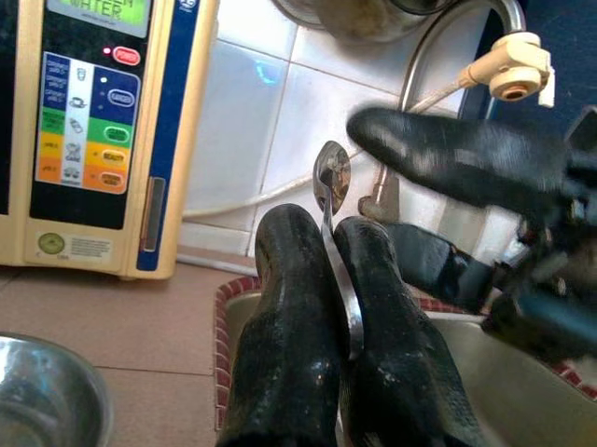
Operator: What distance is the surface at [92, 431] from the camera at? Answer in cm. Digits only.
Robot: 19.4
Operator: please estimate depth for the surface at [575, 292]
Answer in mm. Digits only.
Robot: 121
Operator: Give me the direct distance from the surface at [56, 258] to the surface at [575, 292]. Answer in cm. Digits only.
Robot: 36.7
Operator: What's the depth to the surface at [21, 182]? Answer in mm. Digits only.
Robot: 304
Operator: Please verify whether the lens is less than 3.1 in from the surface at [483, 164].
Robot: no
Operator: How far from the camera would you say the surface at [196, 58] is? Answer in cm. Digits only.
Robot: 31.7
